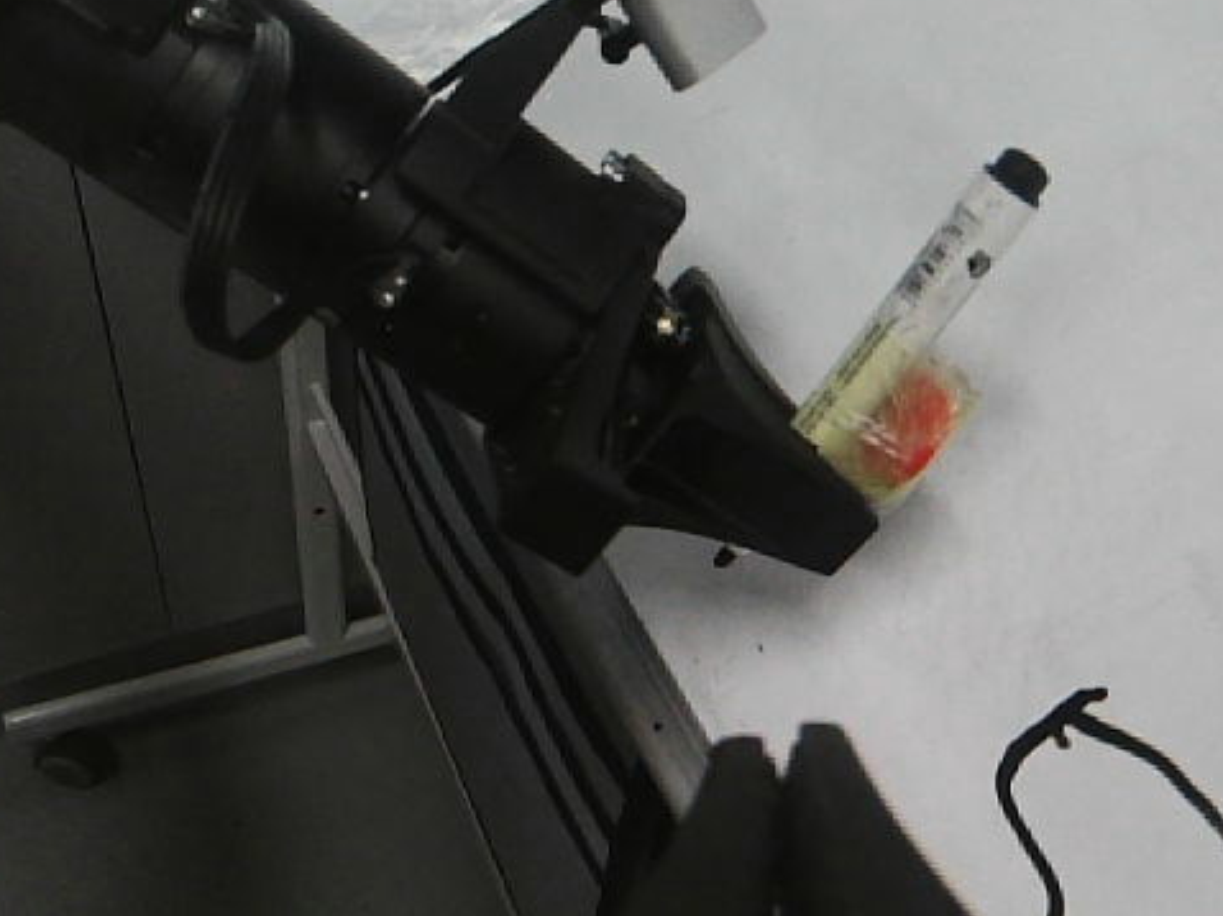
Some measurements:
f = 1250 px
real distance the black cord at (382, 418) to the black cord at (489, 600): 16 centimetres
